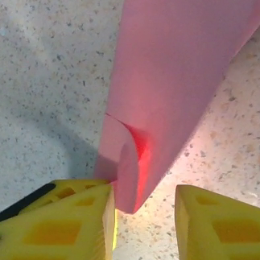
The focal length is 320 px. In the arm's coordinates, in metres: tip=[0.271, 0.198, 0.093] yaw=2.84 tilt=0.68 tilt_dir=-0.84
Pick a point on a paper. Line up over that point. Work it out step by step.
Paper: pixel (179, 49)
Where the gripper would land: (237, 133)
Gap right in the picture ≈ -0.032 m
Gap up in the picture ≈ 0.042 m
Picture right, in the arm's axes = (cos(yaw), sin(yaw)) = (cos(2.84), sin(2.84)) = (-0.955, 0.297)
Picture up, in the arm's axes = (-sin(yaw), cos(yaw)) = (-0.297, -0.955)
Move = gap right × picture right + gap up × picture up = -0.032 × (-0.955, 0.297) + 0.042 × (-0.297, -0.955) = (0.018, -0.050) m
New position = tip + move = (0.271, 0.198) + (0.018, -0.050) = (0.289, 0.148) m
Distance to move = √(0.018² + (-0.050)²) = 0.053 m
Lined up to begin with (within 0.02 m)? 0.053 ≥ 0.02, so no
